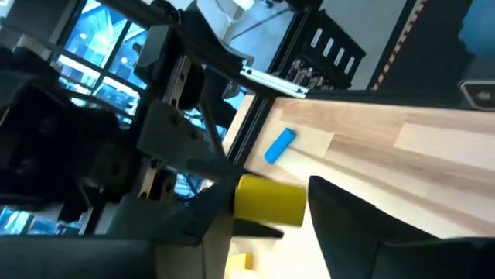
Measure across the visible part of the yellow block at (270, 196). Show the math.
True size ≈ 1.5 cm
Edge pixels: (266, 221), (273, 182)
Apparent size = √((273 − 266)² + (221 − 182)²) = 40 px
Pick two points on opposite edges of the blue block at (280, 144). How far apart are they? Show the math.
True size ≈ 7.8 cm
Edge pixels: (267, 161), (292, 130)
Apparent size = √((292 − 267)² + (161 − 130)²) = 40 px
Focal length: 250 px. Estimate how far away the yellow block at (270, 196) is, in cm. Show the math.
Distance = focal length × true size ÷ apparent size = 250 × 1.5 ÷ 40 = 9.4 cm
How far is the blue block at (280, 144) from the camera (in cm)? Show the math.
Distance = focal length × true size ÷ apparent size = 250 × 7.8 ÷ 40 = 48.8 cm
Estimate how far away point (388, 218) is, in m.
0.066
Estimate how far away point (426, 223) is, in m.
0.240
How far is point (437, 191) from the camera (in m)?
0.243
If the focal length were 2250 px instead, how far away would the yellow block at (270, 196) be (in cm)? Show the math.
Distance = focal length × true size ÷ apparent size = 2250 × 1.5 ÷ 40 = 84.4 cm
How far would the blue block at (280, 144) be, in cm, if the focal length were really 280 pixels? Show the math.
Distance = focal length × true size ÷ apparent size = 280 × 7.8 ÷ 40 = 54.6 cm
